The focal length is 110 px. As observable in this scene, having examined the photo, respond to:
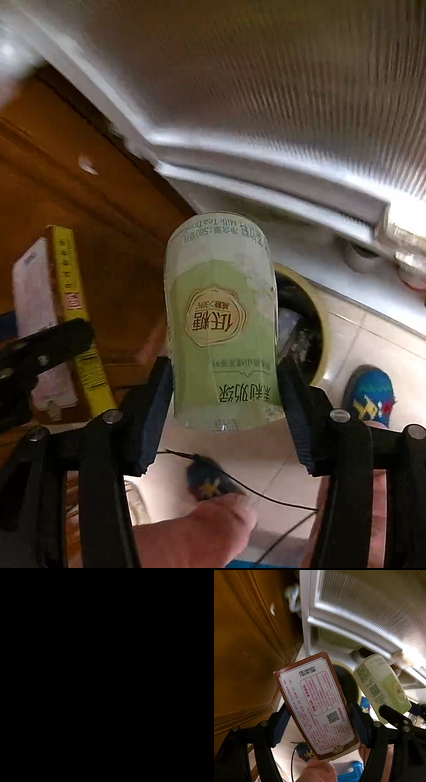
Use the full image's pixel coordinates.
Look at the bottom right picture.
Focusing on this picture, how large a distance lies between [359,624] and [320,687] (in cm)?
17.4

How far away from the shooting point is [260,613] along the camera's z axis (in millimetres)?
142

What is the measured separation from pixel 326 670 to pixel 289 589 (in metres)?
0.19

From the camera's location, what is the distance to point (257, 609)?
12.9cm

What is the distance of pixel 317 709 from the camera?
0.09m

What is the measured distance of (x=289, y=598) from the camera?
0.588 feet

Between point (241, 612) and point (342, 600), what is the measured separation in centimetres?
16.5

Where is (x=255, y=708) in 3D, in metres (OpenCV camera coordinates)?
(-0.202, 0.101, 0.282)

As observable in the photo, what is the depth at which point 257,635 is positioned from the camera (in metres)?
0.17

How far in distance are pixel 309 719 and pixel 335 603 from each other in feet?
0.63

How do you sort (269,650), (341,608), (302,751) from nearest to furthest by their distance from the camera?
(341,608) → (269,650) → (302,751)

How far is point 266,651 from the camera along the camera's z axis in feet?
0.77

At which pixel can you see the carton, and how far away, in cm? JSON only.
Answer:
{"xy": [317, 703], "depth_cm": 8.8}

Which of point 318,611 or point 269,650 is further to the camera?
point 269,650

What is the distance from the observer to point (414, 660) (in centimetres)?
19.9

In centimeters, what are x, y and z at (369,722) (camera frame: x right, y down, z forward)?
(4.0, 3.8, 7.4)

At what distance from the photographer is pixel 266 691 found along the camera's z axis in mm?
336

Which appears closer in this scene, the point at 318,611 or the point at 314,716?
the point at 314,716
